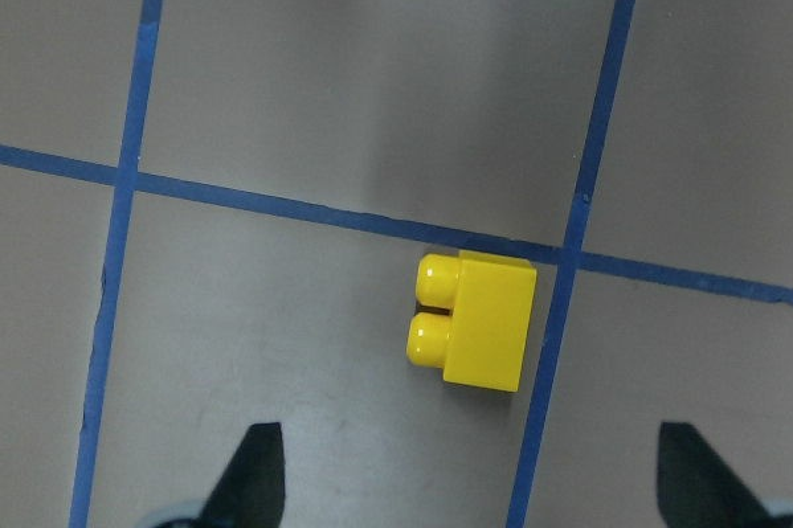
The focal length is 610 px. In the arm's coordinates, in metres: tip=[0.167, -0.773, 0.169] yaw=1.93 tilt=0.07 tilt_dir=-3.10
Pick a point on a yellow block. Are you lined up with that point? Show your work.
Yellow block: pixel (479, 323)
Spot straight below the gripper: (448, 315)
Gap right in the image ≈ 0.015 m
Gap up in the image ≈ -0.003 m
Image right, in the arm's axes = (cos(yaw), sin(yaw)) = (cos(1.93), sin(1.93)) = (-0.352, 0.936)
Image up, in the arm's axes = (-sin(yaw), cos(yaw)) = (-0.936, -0.352)
Move = gap right · image right + gap up · image up = 0.015 · (-0.352, 0.936) + (-0.003) · (-0.936, -0.352) = (-0.002, 0.015) m
New position = tip + move = (0.167, -0.773) + (-0.002, 0.015) = (0.165, -0.758) m
Length of the move = √((-0.002)² + 0.015²) = 0.015 m
Lined up (within 0.02 m)? 0.015 < 0.02, so yes
